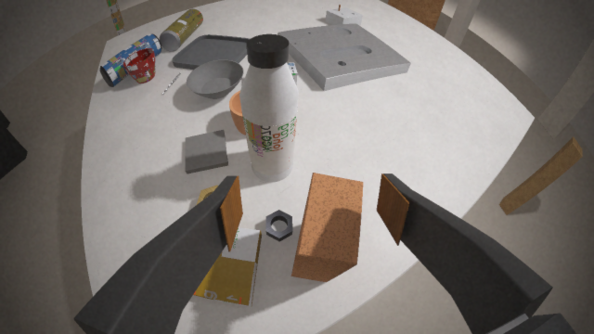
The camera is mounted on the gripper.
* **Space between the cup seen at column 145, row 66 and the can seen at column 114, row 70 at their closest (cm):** 1
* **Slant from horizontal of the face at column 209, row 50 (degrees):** 0
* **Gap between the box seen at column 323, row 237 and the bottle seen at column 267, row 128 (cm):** 6
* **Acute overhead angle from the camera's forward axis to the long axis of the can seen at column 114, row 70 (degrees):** 27
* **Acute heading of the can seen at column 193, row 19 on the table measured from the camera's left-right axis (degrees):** 85
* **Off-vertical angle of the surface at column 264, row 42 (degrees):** 90
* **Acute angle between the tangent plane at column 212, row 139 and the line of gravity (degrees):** 90
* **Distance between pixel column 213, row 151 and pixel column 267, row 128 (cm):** 11
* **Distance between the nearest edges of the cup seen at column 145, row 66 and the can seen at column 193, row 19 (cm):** 6
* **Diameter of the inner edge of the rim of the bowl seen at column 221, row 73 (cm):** 9
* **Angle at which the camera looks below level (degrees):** 57
